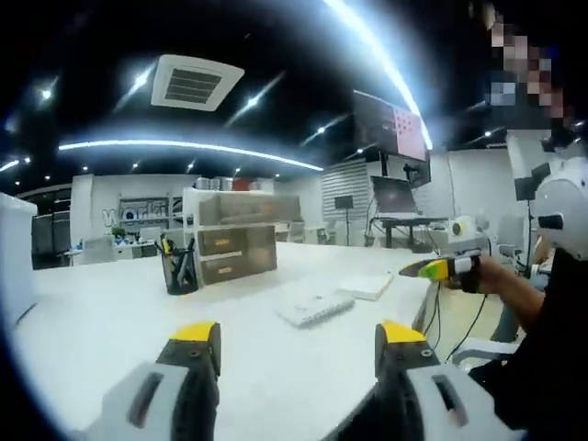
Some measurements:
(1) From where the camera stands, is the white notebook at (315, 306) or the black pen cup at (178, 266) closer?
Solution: The white notebook
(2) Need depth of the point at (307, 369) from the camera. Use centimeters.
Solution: 15.4 cm
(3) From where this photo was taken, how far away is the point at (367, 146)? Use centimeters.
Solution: 84.9 cm
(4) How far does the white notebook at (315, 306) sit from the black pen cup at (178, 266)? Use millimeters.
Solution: 309 mm
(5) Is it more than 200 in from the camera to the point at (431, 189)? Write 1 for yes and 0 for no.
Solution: 0
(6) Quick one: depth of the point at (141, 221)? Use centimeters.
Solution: 366.6 cm
